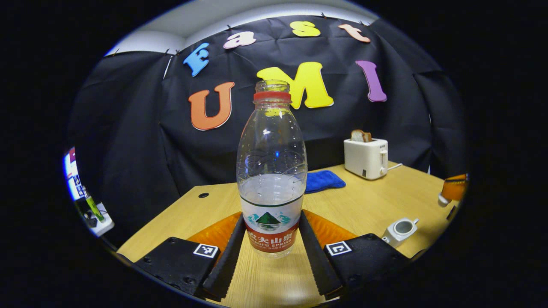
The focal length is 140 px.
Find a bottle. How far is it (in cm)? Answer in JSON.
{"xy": [271, 158], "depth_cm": 8.6}
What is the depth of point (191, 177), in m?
0.67
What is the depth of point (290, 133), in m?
0.09
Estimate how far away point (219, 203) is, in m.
0.43
